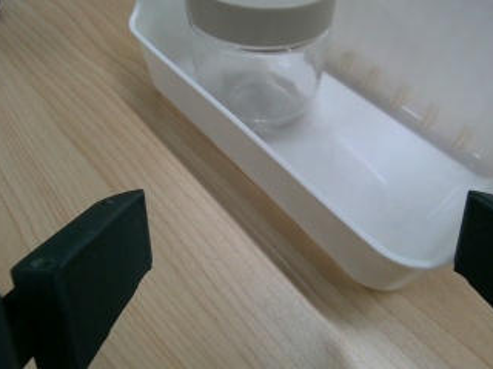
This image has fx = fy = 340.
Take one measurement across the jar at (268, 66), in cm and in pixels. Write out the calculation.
Real size ≈ 7.2 cm
Edges: (194, 66), (322, 66)
Apparent size = 322 - 194 = 128 px
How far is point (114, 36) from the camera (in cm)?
28.2
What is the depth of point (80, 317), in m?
0.06
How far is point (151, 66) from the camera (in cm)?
20.8
